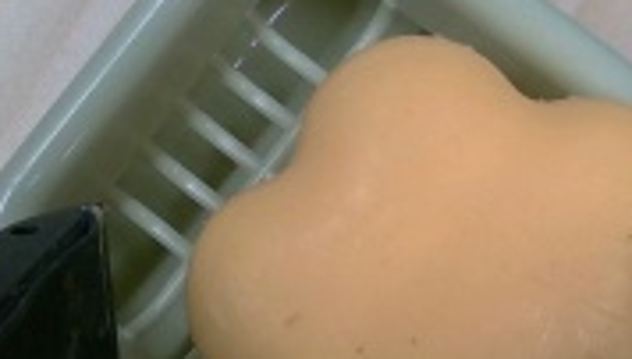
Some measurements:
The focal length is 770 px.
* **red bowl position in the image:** Red bowl not found
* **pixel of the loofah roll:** No loofah roll in this image
